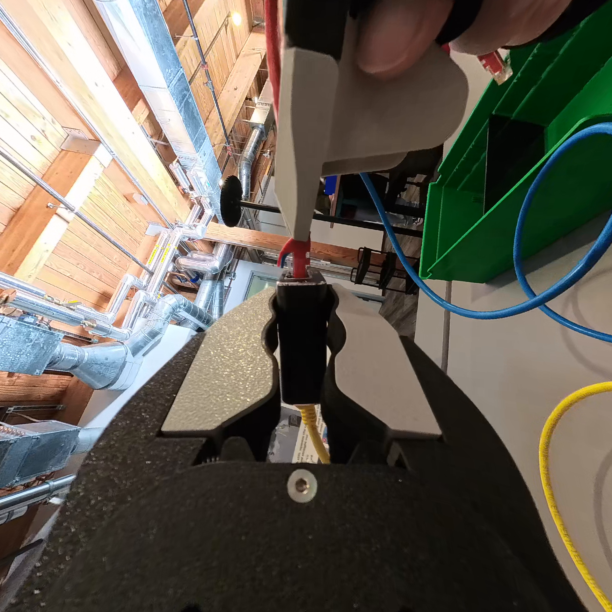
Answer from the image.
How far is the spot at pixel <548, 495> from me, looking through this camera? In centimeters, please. Its depth is about 22.2 centimeters.
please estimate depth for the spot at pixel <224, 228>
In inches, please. 133.0 inches or so.
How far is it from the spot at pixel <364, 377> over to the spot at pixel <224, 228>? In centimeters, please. Straight line: 363.0 centimeters.
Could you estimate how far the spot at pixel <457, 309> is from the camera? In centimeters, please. 25.1 centimeters, roughly.
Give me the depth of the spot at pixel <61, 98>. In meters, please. Roughly 1.938 meters from the viewpoint.
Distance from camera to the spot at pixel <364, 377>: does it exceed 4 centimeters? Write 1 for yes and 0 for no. 1
